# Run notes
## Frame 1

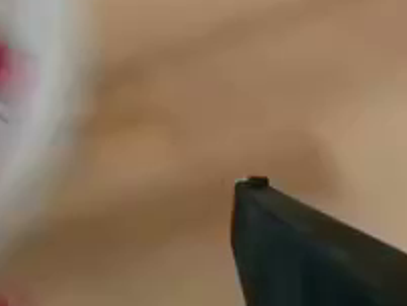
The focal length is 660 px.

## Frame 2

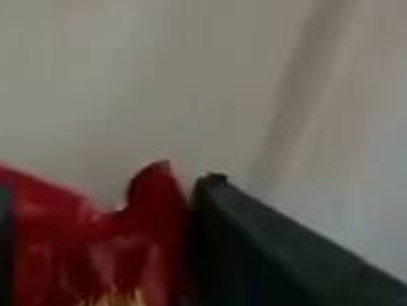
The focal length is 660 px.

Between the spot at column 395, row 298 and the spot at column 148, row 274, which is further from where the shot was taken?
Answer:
The spot at column 148, row 274
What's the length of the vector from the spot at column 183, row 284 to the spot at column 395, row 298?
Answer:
Roughly 0.039 m
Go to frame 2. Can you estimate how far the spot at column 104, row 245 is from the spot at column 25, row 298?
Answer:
Roughly 0.014 m
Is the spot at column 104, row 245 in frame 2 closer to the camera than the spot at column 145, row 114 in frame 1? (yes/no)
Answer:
Yes
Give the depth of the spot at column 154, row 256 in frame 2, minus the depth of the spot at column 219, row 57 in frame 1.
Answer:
-0.157 m
